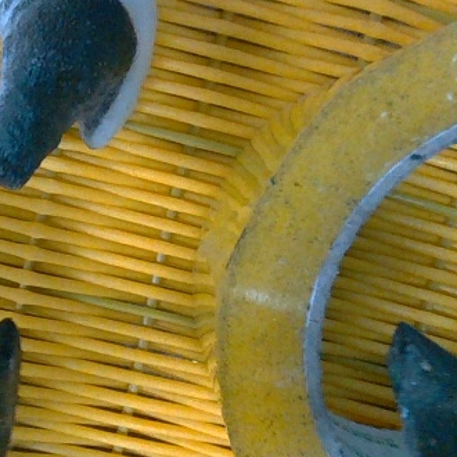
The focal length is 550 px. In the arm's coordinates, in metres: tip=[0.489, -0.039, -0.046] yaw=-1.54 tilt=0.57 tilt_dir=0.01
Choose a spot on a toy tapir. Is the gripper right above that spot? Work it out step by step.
Toy tapir: at (53, 25)
Spot straight below the gripper: (203, 341)
Error right in the picture ≈ -0.027 m
Error up in the picture ≈ 0.054 m
Picture right, in the arm's axes = (cos(yaw), sin(yaw)) = (cos(-1.54), sin(-1.54)) = (0.031, -1.000)
Picture up, in the arm's axes = (-sin(yaw), cos(yaw)) = (1.000, 0.031)
Move = error right × picture right + error up × picture up = -0.027 × (0.031, -1.000) + 0.054 × (1.000, 0.031) = (0.053, 0.029) m
New position = tip + move = (0.489, -0.039) + (0.053, 0.029) = (0.542, -0.010) m
Length of the move = √(0.053² + 0.029²) = 0.060 m
Lined up (within 0.02 m)? 0.060 ≥ 0.02, so no
